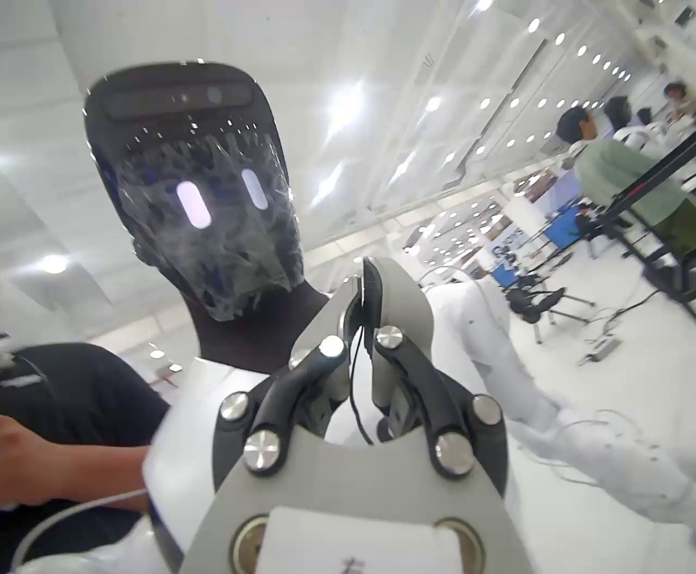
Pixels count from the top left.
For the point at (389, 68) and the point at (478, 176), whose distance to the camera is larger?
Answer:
The point at (478, 176)
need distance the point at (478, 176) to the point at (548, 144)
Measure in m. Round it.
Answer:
1.8 m
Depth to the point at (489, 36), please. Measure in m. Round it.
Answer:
3.7 m
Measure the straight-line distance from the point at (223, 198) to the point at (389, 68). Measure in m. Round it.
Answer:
4.4 m
